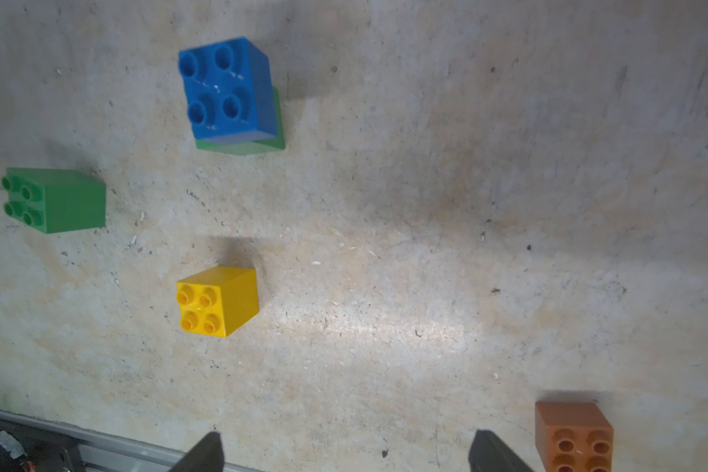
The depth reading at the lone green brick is 199 mm.
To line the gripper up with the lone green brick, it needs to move 200 mm to the left.
